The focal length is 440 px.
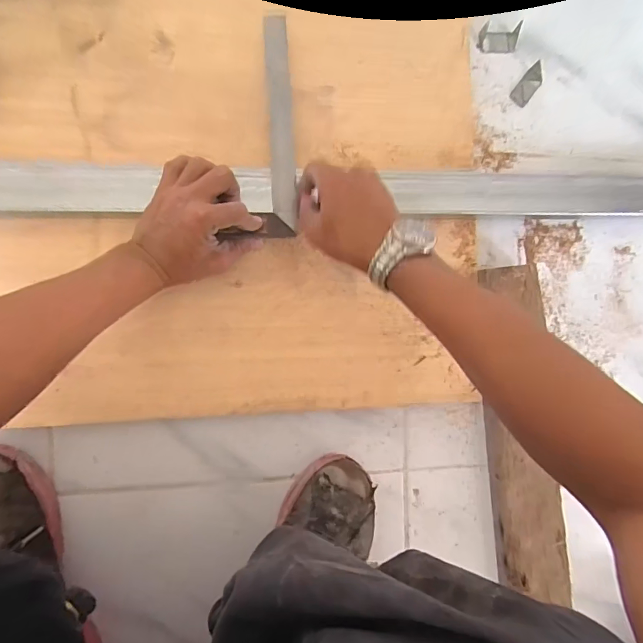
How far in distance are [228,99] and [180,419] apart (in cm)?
37.1

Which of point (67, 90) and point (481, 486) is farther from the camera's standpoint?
point (481, 486)

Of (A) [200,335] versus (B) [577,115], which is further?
(B) [577,115]

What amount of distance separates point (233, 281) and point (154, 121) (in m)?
0.20

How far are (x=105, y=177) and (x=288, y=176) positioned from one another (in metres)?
0.19

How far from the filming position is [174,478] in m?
0.50

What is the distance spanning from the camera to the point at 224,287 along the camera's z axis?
0.48 meters

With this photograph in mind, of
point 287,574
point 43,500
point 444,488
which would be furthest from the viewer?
point 444,488

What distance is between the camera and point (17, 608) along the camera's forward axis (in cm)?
32.8

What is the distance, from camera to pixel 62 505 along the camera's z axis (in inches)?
18.63

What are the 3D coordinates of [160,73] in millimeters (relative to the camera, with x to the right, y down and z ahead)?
(-182, -279, 491)

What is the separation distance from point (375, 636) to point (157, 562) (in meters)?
0.35

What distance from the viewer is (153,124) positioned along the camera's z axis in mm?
488

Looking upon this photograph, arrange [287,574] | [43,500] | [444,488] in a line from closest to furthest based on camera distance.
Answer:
[287,574] → [43,500] → [444,488]

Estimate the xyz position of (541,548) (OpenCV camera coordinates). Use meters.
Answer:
(0.262, 0.270, 0.519)

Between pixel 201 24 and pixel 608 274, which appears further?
pixel 608 274

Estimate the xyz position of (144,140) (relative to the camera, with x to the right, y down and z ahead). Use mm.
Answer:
(-197, -201, 485)

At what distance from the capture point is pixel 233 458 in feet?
1.64

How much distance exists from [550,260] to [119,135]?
545mm

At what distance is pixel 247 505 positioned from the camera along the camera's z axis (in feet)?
1.62

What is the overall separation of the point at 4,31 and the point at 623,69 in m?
0.75

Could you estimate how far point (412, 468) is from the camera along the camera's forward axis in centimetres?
53.8

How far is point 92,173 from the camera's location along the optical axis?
0.46 metres
